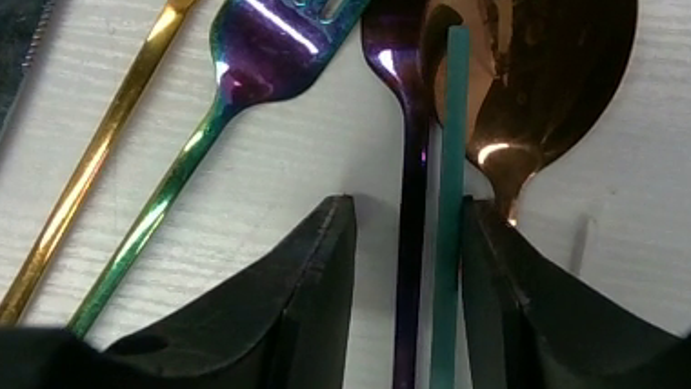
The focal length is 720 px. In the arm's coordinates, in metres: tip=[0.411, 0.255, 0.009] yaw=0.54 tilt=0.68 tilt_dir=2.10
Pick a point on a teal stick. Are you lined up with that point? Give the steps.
Teal stick: at (451, 226)
Where the gripper would land if lowered straight down: (404, 212)
Error right in the image: about 0.010 m
Error up in the image: about -0.001 m
Image right, in the arm's axes = (cos(yaw), sin(yaw)) = (cos(0.54), sin(0.54)) = (0.858, 0.514)
Image up, in the arm's axes = (-sin(yaw), cos(yaw)) = (-0.514, 0.858)
Move = error right * image right + error up * image up = 0.010 * (0.858, 0.514) + (-0.001) * (-0.514, 0.858) = (0.009, 0.004) m
Goal = tip + move = (0.411, 0.255) + (0.009, 0.004) = (0.420, 0.259) m
Length of the move = sqrt(0.009^2 + 0.004^2) = 0.010 m
Lined up (within 0.02 m)? 0.010 < 0.02, so yes
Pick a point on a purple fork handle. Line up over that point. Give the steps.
Purple fork handle: at (411, 151)
Where the gripper would land if lowered straight down: (404, 212)
Error right in the image: about 0.002 m
Error up in the image: about 0.013 m
Image right, in the arm's axes = (cos(yaw), sin(yaw)) = (cos(0.54), sin(0.54)) = (0.858, 0.514)
Image up, in the arm's axes = (-sin(yaw), cos(yaw)) = (-0.514, 0.858)
Move = error right * image right + error up * image up = 0.002 * (0.858, 0.514) + 0.013 * (-0.514, 0.858) = (-0.005, 0.012) m
Goal = tip + move = (0.411, 0.255) + (-0.005, 0.012) = (0.406, 0.267) m
Length of the move = sqrt((-0.005)^2 + 0.012^2) = 0.013 m
Lined up to begin with (within 0.02 m)? 0.013 < 0.02, so yes
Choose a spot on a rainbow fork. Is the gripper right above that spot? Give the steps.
Rainbow fork: at (273, 35)
Where the gripper would land if lowered straight down: (404, 212)
Error right in the image: about -0.025 m
Error up in the image: about 0.037 m
Image right, in the arm's axes = (cos(yaw), sin(yaw)) = (cos(0.54), sin(0.54)) = (0.858, 0.514)
Image up, in the arm's axes = (-sin(yaw), cos(yaw)) = (-0.514, 0.858)
Move = error right * image right + error up * image up = -0.025 * (0.858, 0.514) + 0.037 * (-0.514, 0.858) = (-0.040, 0.019) m
Goal = tip + move = (0.411, 0.255) + (-0.040, 0.019) = (0.371, 0.274) m
Length of the move = sqrt((-0.040)^2 + 0.019^2) = 0.044 m
Lined up (within 0.02 m)? 0.044 >= 0.02, so no
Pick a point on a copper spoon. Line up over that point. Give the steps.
Copper spoon: at (548, 26)
Where the gripper would land if lowered straight down: (404, 212)
Error right in the image: about 0.027 m
Error up in the image: about 0.039 m
Image right, in the arm's axes = (cos(yaw), sin(yaw)) = (cos(0.54), sin(0.54)) = (0.858, 0.514)
Image up, in the arm's axes = (-sin(yaw), cos(yaw)) = (-0.514, 0.858)
Move = error right * image right + error up * image up = 0.027 * (0.858, 0.514) + 0.039 * (-0.514, 0.858) = (0.003, 0.047) m
Goal = tip + move = (0.411, 0.255) + (0.003, 0.047) = (0.414, 0.302) m
Length of the move = sqrt(0.003^2 + 0.047^2) = 0.047 m
Lined up to begin with (within 0.02 m)? 0.047 >= 0.02, so no
